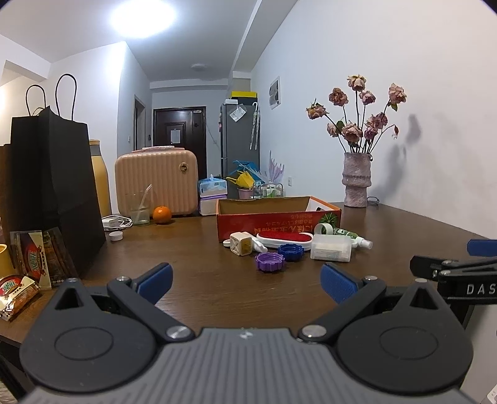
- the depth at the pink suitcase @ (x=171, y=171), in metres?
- 0.773 m.
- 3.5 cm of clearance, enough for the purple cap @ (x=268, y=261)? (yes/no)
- No.
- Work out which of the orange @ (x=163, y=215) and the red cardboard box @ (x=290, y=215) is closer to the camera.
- The red cardboard box.
